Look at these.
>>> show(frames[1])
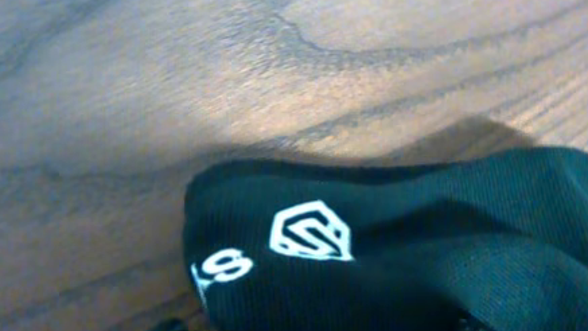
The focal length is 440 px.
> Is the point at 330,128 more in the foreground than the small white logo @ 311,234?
No
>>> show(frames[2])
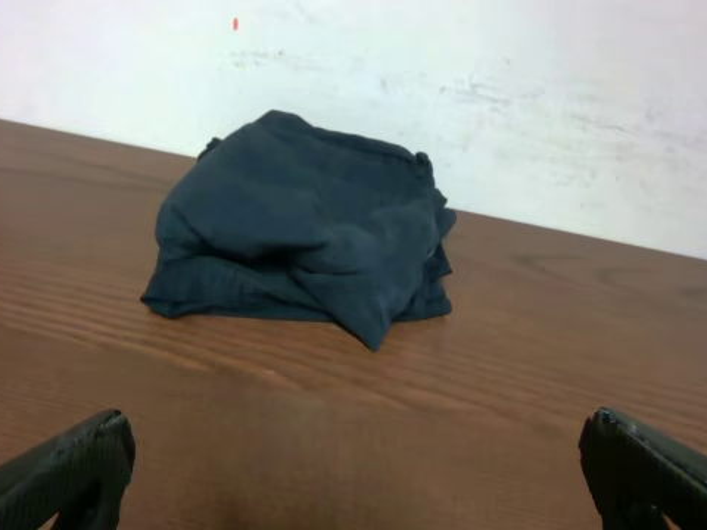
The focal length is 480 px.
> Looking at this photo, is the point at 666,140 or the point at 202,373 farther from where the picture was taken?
The point at 666,140
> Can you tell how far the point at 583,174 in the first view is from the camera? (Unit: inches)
~4.1 inches
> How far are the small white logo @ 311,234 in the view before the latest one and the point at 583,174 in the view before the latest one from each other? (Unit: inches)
~2.8 inches
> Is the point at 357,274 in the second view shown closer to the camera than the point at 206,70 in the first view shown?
No
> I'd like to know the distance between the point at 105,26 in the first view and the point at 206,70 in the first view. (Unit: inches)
~1.1 inches
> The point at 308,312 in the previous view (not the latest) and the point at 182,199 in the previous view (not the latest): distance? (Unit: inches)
~1.8 inches
